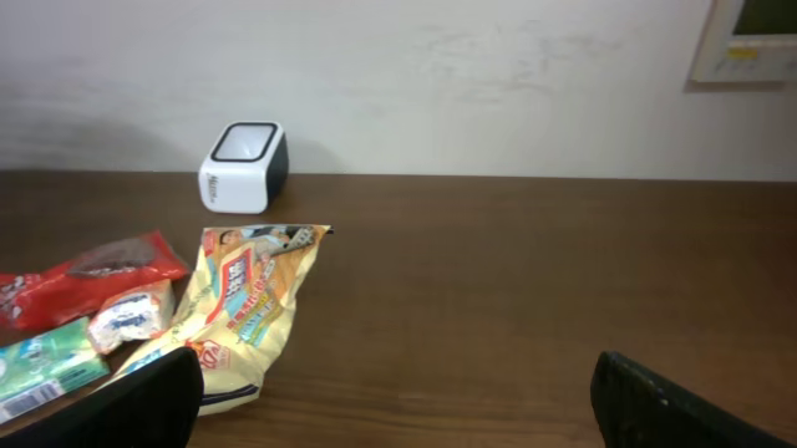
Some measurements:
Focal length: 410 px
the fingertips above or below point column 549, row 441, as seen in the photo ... Above
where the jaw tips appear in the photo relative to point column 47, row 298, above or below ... Below
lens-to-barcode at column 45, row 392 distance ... 276 mm
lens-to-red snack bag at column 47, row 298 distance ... 332 mm
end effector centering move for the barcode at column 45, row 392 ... Left by 242 mm, down by 150 mm
